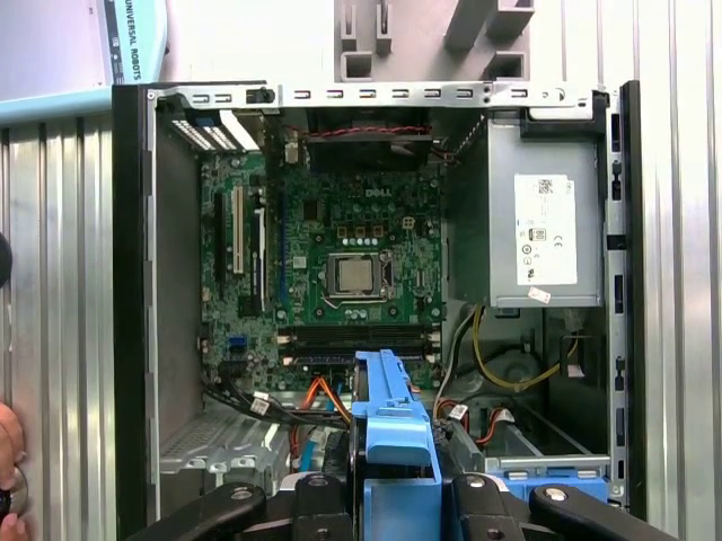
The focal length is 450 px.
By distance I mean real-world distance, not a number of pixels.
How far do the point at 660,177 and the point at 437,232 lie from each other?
252 mm

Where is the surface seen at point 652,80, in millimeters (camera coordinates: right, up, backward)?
(313, 210, -474)

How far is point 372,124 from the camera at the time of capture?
314mm

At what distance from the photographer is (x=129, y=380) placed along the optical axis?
0.296m

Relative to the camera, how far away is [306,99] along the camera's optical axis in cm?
29.8

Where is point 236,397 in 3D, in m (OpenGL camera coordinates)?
(-0.110, -0.107, -0.393)

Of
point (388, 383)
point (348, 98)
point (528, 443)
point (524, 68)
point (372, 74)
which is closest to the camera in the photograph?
point (388, 383)

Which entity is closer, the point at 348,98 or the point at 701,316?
the point at 348,98

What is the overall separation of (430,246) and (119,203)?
0.926 feet

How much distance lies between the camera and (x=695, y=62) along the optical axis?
474mm

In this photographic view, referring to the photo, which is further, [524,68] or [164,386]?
[524,68]

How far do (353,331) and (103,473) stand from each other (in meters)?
0.307

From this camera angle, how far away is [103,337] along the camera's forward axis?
46.7cm

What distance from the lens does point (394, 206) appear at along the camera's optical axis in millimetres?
449

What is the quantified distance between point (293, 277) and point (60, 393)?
0.919 ft

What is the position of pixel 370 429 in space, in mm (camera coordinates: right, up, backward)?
(3, -44, -127)

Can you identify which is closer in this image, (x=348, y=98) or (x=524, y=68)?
(x=348, y=98)

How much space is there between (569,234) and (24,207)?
1.737ft

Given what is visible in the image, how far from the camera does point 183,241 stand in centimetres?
40.2

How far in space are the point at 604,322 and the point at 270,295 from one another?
28.0 centimetres

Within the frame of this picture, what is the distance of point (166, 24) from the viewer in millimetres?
437

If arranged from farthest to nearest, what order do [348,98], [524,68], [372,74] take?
[372,74]
[524,68]
[348,98]

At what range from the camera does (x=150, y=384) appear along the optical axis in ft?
0.981
